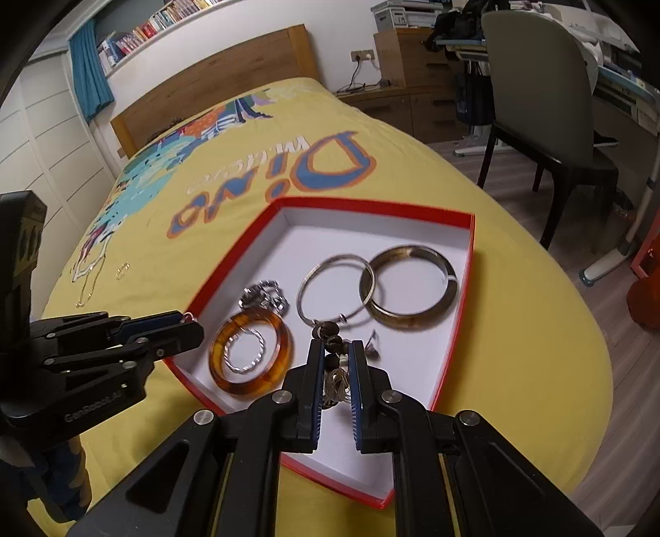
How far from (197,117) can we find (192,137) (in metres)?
0.221

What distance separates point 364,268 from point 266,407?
0.538ft

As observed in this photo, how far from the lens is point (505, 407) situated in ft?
0.393

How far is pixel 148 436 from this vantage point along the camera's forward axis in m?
0.149

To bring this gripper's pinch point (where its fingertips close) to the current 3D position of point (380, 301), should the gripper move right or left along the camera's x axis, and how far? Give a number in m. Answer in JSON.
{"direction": "right", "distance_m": 0.032}

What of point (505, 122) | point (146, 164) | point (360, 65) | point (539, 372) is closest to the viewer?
point (539, 372)

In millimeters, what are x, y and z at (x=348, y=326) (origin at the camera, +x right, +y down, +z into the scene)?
(9, 33, 184)

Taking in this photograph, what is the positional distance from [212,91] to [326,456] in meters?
1.920

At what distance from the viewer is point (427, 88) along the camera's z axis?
1.161m

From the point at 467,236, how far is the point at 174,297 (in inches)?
12.20

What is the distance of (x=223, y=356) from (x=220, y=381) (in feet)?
0.086

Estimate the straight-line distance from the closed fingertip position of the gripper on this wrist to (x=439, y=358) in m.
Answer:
0.071

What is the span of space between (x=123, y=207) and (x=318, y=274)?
85.5cm

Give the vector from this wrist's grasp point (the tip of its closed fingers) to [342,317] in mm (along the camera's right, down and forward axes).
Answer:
(3, -10, 57)

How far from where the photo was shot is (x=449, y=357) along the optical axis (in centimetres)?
12.4

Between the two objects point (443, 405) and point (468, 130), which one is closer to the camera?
point (443, 405)

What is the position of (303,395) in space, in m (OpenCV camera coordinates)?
(-0.010, 0.036, 0.076)

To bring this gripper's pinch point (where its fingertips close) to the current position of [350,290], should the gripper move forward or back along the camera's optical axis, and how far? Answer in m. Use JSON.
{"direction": "forward", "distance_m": 0.076}

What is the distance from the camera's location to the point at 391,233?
226 mm

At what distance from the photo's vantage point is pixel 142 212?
1.588ft

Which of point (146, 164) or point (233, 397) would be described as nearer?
point (233, 397)

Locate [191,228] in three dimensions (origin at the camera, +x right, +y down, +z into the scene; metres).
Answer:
(-0.224, -0.083, 0.343)

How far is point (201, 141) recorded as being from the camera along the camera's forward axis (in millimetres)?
855

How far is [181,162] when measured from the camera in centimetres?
71.6

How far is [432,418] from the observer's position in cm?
6.7

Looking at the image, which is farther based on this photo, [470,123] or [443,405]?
[470,123]

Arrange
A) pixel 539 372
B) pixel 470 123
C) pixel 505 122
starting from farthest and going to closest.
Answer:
1. pixel 470 123
2. pixel 505 122
3. pixel 539 372
